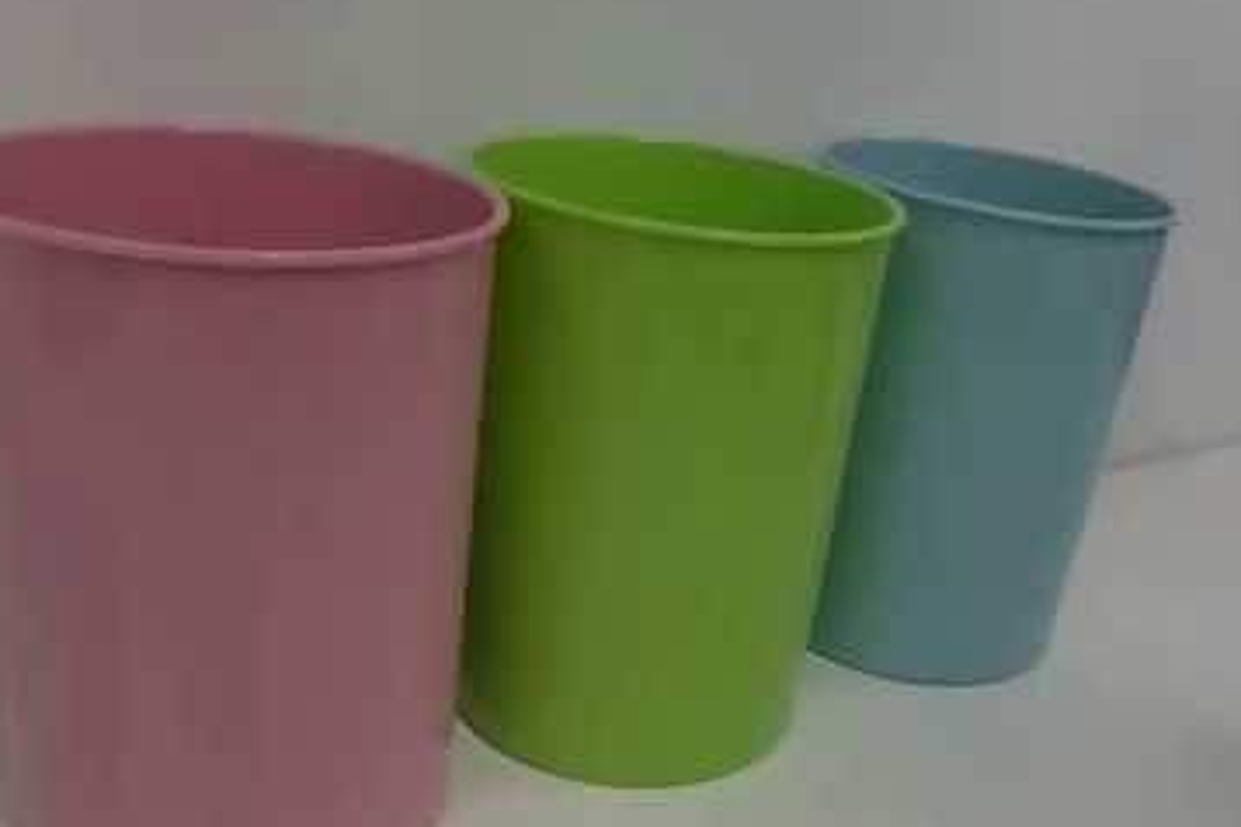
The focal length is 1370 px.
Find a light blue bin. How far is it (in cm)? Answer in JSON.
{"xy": [1009, 328], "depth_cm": 56.0}
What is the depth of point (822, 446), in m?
0.51
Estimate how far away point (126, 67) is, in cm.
47.2
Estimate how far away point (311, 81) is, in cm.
50.8
